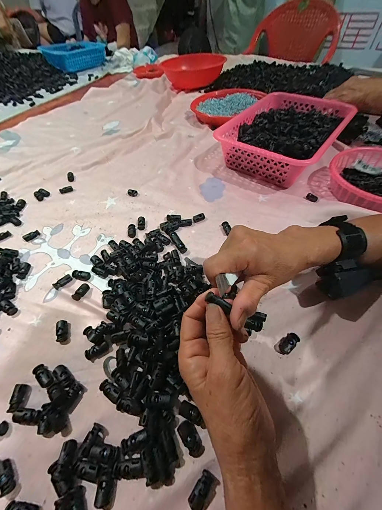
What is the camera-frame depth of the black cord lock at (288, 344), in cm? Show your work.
Opposite edges: (278, 353), (296, 334)
Real span parallel to the image plane ≈ 3.3 cm
Span in pixels = √((296 − 278)² + (353 − 334)²) = 26 px
Focal length ≈ 210 px
Depth = focal length × real span / span in pixels = 210 × 3.3 / 26 = 26.7 cm
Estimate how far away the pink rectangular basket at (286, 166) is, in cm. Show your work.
Opposite edges: (213, 136), (356, 109)
Real span parallel to the image plane ≈ 35.2 cm
Span in pixels = √((356 − 213)² + (136 − 109)²) = 146 px
Depth = focal length × real span / span in pixels = 210 × 35.2 / 146 = 50.6 cm
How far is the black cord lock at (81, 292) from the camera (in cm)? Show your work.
Opposite edges: (88, 284), (74, 300)
Real span parallel to the image plane ≈ 3.2 cm
Span in pixels = √((88 − 74)² + (300 − 284)²) = 21 px
Depth = focal length × real span / span in pixels = 210 × 3.2 / 21 = 32.0 cm
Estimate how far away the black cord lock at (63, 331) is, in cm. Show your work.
Opposite edges: (62, 320), (61, 342)
Real span parallel to the image plane ≈ 3.1 cm
Span in pixels = √((62 − 61)² + (342 − 320)²) = 22 px
Depth = focal length × real span / span in pixels = 210 × 3.1 / 22 = 29.6 cm
